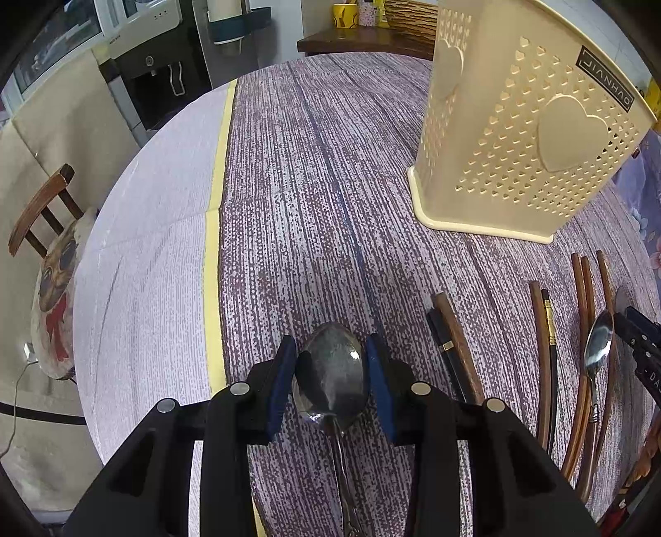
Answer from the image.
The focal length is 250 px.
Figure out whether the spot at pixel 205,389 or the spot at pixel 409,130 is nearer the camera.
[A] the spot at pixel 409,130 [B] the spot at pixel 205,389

[B] the spot at pixel 205,389

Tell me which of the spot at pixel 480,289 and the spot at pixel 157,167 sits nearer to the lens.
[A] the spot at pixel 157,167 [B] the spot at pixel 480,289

[B] the spot at pixel 480,289

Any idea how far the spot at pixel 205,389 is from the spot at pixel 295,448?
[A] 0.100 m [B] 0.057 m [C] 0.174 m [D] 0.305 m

[B] 0.057 m

